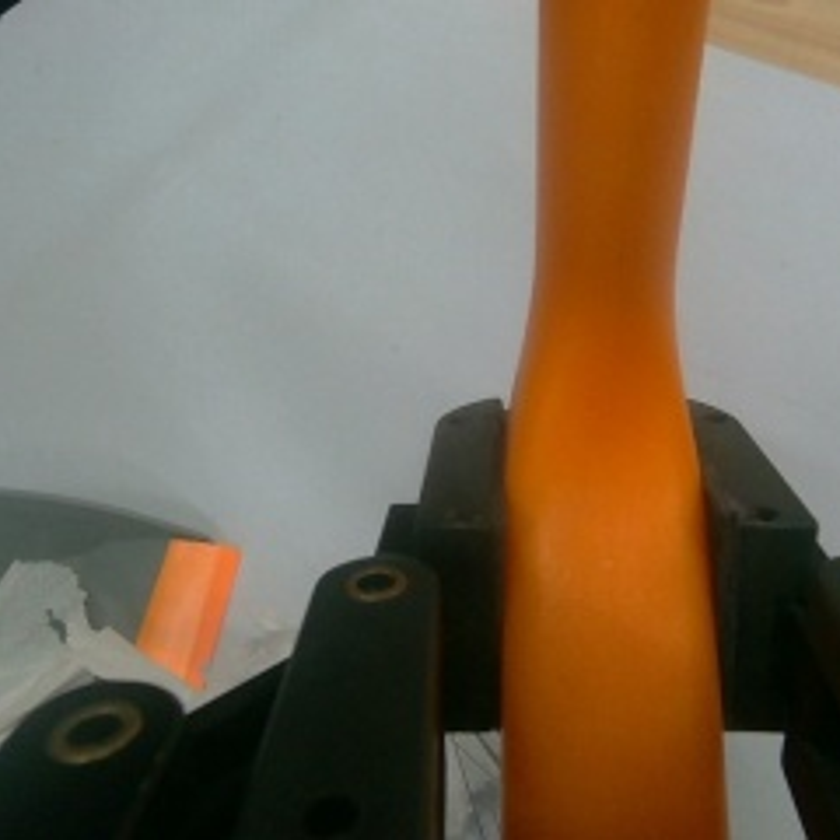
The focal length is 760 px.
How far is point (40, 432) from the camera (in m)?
0.216
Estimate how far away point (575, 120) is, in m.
0.090
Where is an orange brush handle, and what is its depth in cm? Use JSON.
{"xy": [614, 775], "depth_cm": 6.7}
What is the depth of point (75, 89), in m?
0.291
